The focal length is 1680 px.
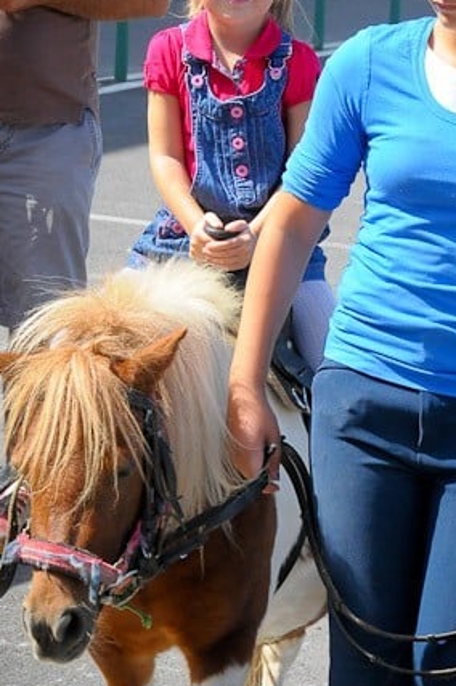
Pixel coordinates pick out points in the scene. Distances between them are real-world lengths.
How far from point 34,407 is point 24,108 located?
231 centimetres

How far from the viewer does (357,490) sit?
317 centimetres

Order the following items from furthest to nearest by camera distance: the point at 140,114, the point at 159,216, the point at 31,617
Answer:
the point at 140,114
the point at 159,216
the point at 31,617

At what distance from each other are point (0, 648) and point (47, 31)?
1891 mm

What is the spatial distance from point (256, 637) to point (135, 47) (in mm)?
13925

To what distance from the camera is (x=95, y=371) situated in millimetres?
3165

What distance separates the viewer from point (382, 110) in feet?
10.2

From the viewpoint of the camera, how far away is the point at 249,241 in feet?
13.2

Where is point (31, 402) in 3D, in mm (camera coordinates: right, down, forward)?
(-369, 111, 3170)

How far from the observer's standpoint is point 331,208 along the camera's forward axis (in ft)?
10.7

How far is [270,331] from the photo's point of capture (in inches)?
128

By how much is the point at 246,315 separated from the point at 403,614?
2.12ft

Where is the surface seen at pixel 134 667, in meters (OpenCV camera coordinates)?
(-0.20, 0.69, 3.62)

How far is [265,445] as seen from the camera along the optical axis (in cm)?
332

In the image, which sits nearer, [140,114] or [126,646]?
[126,646]

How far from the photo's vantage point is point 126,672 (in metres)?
3.61

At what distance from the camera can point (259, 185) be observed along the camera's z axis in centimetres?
428

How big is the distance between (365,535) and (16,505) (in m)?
0.67

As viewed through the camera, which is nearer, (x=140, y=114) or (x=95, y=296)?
(x=95, y=296)

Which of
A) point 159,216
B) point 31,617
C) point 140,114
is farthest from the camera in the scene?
point 140,114

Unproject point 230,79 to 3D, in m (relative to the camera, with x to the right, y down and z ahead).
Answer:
(0.01, -0.68, 4.34)

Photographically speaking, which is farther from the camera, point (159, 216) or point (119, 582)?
point (159, 216)

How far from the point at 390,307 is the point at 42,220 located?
93.2 inches
